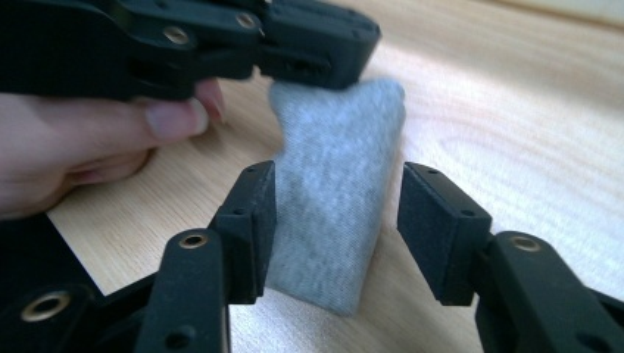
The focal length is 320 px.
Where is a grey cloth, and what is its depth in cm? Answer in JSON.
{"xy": [340, 124], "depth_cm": 9.5}
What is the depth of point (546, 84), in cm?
13.2
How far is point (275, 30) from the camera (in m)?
0.100
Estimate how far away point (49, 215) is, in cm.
16.6
